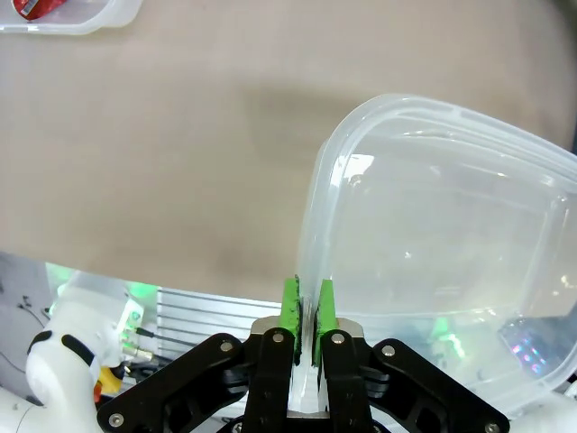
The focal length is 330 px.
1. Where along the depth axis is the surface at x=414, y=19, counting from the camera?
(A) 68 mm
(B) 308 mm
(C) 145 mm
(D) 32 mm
B
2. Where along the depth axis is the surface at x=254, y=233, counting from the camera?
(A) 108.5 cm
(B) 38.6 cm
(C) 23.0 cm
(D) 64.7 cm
B
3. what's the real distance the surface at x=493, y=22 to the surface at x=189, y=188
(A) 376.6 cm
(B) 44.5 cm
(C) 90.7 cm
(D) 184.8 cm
B
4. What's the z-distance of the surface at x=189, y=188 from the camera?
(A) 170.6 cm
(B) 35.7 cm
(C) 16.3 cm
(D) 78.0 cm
B
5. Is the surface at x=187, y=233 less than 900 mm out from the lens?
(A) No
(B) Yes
B
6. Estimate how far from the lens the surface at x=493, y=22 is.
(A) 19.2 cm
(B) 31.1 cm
B
